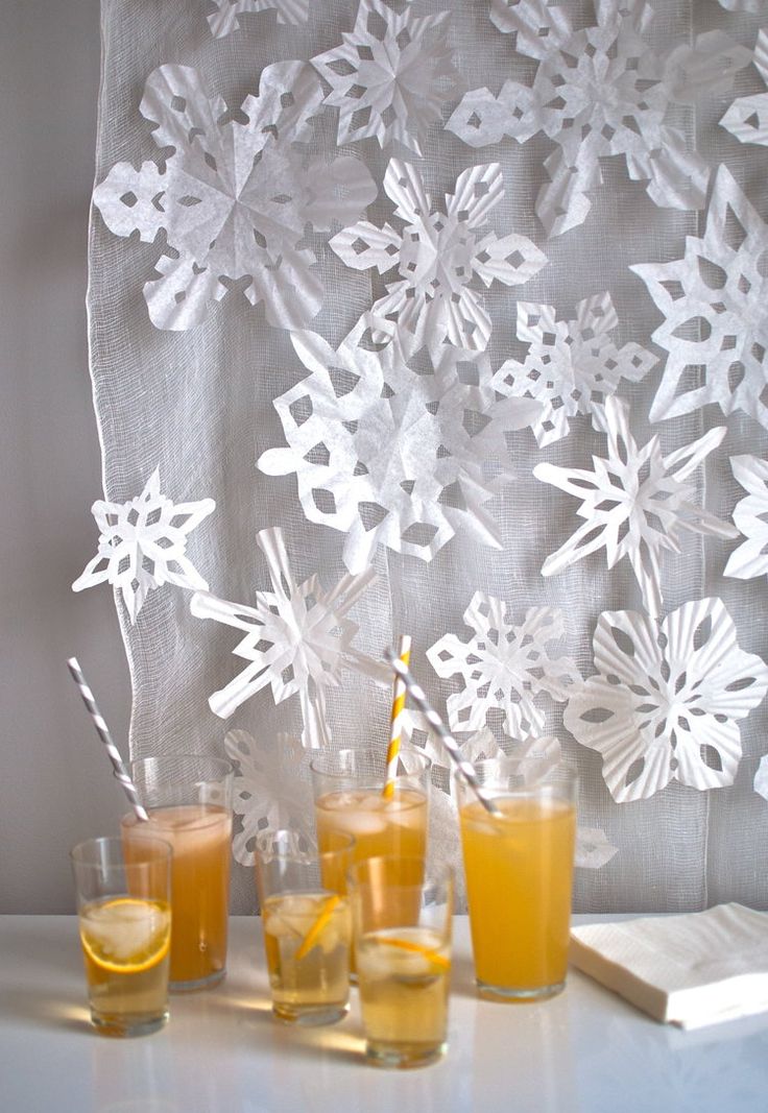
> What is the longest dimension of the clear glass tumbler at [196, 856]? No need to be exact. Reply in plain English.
Somewhere around 14 cm.
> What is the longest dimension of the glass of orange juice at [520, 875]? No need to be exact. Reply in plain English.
Somewhere around 14 cm.
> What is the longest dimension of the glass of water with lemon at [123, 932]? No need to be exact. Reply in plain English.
Somewhere around 11 cm.
